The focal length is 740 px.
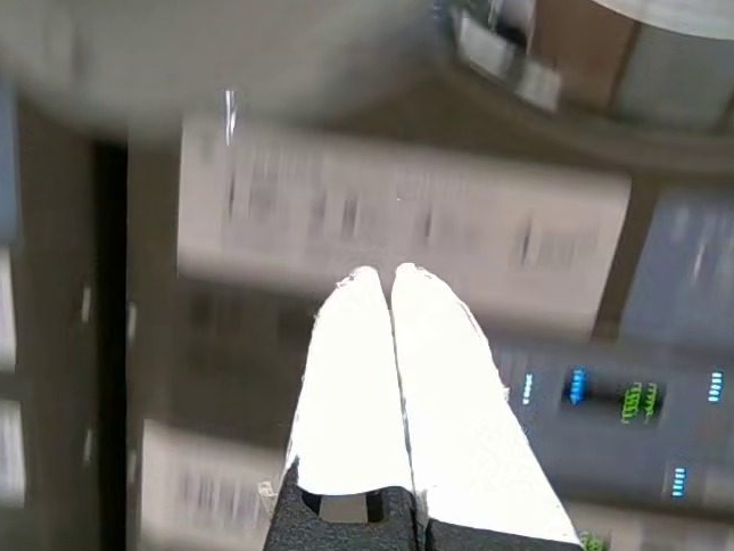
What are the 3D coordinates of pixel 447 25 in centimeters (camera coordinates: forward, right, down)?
(43.4, 4.5, -14.2)

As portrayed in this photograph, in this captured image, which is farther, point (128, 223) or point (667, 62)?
point (128, 223)

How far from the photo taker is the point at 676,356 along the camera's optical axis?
49.5cm

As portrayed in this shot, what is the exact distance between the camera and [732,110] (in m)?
0.441

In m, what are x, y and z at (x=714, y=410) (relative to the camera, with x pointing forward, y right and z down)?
(0.510, 0.235, 0.092)

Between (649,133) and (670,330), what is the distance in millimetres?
130

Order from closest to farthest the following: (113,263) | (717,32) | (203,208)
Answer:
1. (717,32)
2. (203,208)
3. (113,263)

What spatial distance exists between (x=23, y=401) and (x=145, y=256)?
17.1 cm

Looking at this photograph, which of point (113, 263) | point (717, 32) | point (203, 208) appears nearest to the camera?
point (717, 32)

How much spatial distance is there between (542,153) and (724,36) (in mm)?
113

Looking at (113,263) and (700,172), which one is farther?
(113,263)

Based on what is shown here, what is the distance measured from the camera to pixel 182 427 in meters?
0.554

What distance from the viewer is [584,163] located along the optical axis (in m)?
0.454

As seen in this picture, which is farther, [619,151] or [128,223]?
[128,223]

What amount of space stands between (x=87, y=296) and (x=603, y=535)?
17.04 inches

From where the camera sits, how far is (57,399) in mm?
582

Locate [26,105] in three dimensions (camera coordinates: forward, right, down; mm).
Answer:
(491, -228, -114)

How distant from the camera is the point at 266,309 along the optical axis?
509 mm

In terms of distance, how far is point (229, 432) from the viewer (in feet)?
1.802

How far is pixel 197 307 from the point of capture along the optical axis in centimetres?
51.6

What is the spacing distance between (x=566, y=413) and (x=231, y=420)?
0.241 m

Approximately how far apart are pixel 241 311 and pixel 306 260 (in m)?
0.062

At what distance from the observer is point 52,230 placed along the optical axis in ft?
1.741
